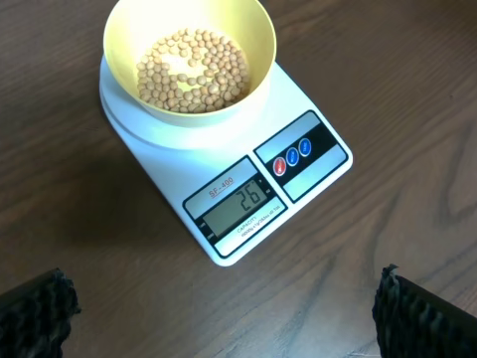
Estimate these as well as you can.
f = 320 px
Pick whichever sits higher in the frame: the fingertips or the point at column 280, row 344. the fingertips
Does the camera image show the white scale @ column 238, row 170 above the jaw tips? yes
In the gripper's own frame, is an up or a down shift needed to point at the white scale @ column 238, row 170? down
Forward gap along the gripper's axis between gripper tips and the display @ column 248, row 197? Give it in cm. ~15.7 cm
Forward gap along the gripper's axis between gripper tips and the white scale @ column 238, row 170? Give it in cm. ~16.9 cm
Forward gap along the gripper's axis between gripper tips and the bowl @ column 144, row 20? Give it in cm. ~20.6 cm
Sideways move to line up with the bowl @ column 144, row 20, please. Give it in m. 0.064 m left
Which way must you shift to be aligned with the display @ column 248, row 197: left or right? right
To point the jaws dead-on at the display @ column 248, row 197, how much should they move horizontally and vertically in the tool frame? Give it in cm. 1.7 cm right, 5.5 cm down
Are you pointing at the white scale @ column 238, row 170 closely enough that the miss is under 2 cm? no
